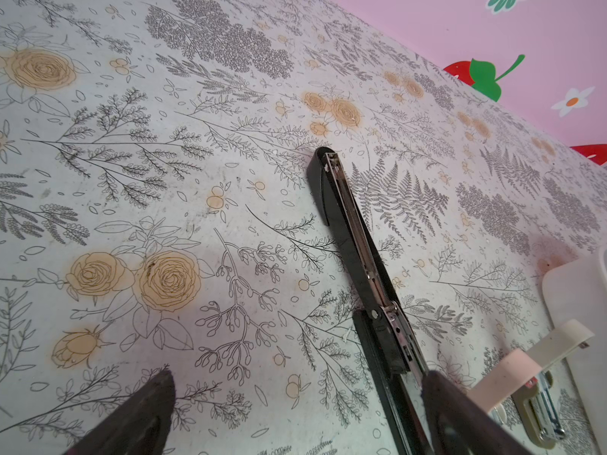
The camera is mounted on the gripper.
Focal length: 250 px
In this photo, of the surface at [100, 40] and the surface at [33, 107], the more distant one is the surface at [100, 40].
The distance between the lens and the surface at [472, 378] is 0.228 metres.
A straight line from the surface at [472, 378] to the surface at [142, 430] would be 0.265 metres long.
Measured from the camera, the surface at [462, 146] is 0.401 metres away.
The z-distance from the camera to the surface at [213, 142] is 0.228 metres.
